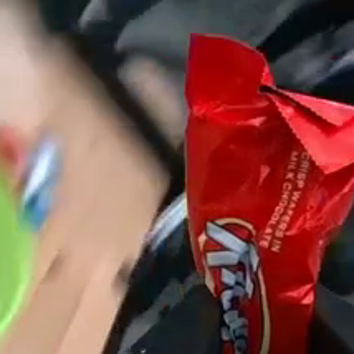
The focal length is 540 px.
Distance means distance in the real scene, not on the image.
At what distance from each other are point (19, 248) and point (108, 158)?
0.343 metres

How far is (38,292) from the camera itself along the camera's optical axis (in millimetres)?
480

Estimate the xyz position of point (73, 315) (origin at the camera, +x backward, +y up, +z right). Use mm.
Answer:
(-503, -131, -97)

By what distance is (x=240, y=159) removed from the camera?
94 mm

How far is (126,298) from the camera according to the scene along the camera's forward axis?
0.578 m

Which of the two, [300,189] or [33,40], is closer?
[300,189]

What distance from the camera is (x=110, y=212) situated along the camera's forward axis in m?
0.620

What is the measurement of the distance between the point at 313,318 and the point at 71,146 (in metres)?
0.548

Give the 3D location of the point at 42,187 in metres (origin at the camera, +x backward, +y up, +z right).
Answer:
(-0.523, -0.011, -0.129)

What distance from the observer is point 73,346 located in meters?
0.486

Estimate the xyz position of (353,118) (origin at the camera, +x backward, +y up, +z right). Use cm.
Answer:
(-9.3, 1.0, 3.1)

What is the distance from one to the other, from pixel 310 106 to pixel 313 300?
0.034m

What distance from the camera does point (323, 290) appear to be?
9.5cm

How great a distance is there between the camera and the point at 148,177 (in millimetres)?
724

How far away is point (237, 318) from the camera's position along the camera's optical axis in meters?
0.091

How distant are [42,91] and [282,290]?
56.3 cm

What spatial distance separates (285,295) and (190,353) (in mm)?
24

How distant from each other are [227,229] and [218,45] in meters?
0.036

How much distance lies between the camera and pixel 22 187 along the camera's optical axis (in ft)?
1.667
